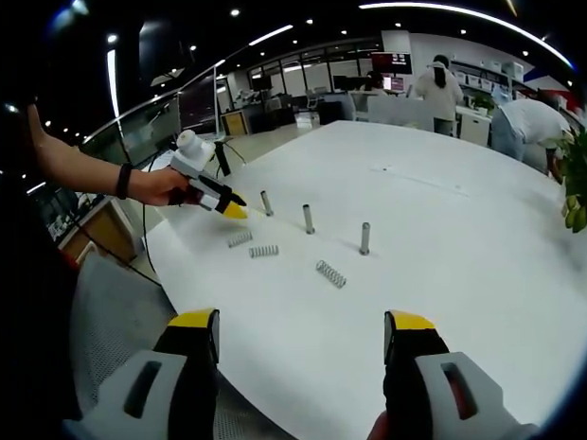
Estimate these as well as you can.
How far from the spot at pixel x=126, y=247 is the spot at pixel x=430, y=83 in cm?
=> 376.1
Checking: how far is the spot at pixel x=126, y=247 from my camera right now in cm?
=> 154.3
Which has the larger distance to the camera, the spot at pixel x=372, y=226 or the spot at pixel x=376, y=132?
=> spot at pixel x=376, y=132
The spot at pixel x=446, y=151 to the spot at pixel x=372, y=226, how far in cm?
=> 57.1
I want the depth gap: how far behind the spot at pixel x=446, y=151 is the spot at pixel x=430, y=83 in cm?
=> 89.5
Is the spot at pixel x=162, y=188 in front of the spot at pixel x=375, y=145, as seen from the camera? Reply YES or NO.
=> YES
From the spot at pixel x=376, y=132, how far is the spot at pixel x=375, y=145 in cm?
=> 20.3
